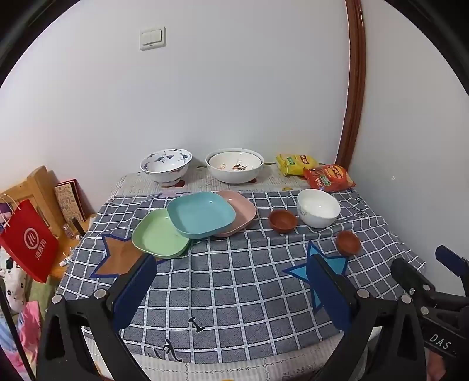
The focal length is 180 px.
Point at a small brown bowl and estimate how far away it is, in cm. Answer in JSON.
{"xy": [282, 221], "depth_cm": 44.4}
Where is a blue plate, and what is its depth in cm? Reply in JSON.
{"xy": [201, 214], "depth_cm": 42.5}
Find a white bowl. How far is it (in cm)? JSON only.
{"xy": [318, 208], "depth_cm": 46.4}
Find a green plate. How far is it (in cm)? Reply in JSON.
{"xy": [155, 236], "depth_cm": 40.3}
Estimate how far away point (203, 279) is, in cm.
32.5
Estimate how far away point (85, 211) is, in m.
0.716
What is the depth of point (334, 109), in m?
0.621
